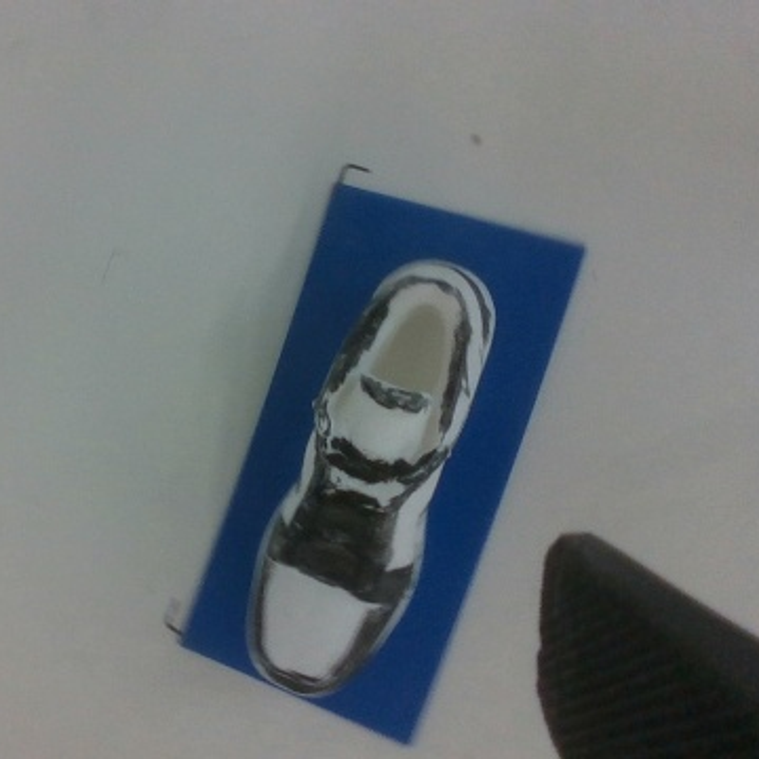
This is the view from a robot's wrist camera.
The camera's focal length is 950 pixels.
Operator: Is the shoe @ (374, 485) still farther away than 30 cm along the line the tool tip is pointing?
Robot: No.
